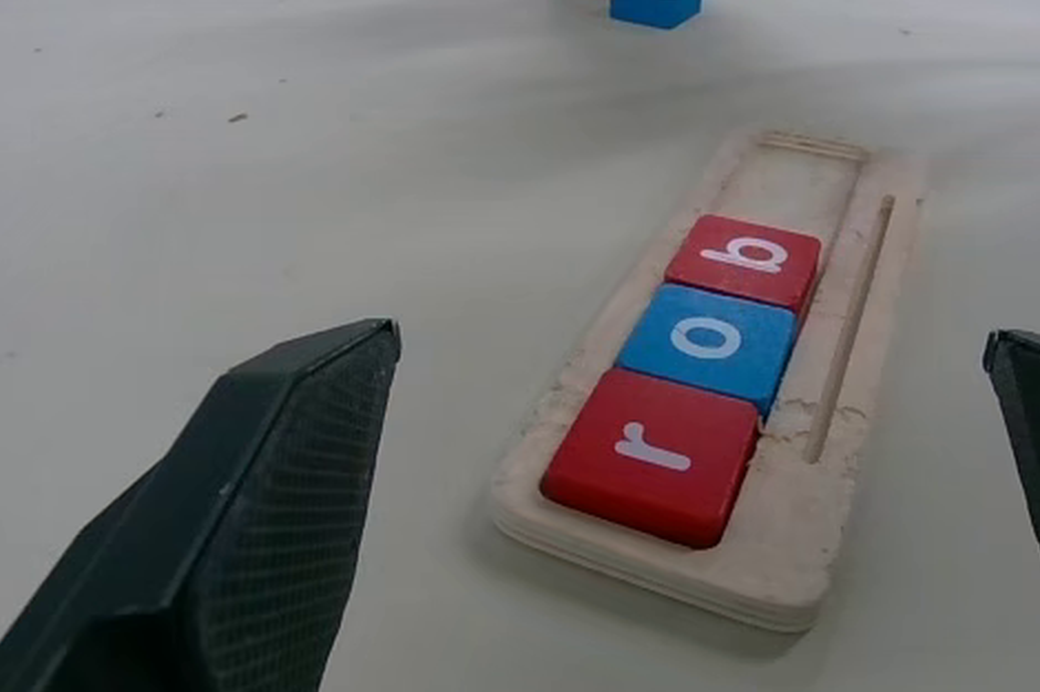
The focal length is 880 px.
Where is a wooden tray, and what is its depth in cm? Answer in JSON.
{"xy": [846, 195], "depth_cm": 23.7}
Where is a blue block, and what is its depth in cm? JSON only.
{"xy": [713, 341], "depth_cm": 17.2}
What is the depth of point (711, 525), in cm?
13.7
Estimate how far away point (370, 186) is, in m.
0.244
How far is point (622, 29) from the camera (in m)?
0.348
